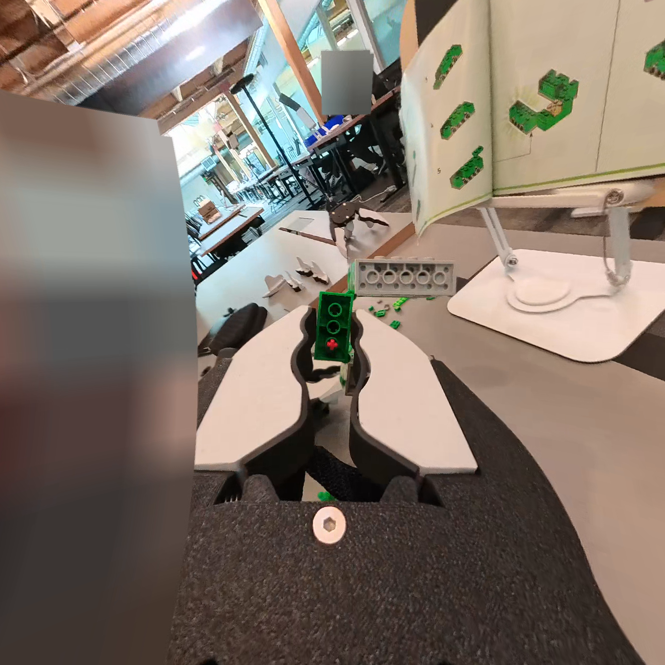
Range to the surface at (657, 644)? A rough figure will do.
0.17 m

Under 1.2 m from the camera, the surface at (394, 89)? Return a boolean.
False

Report the depth value at the surface at (643, 549). A rough figure will do.
0.20 m

I need the depth offset of the surface at (632, 347) relative to the surface at (291, 392), please. A rough figure will do.
0.21 m

What distance separates the surface at (434, 326) from the camera? A rough figure will do.
0.46 m

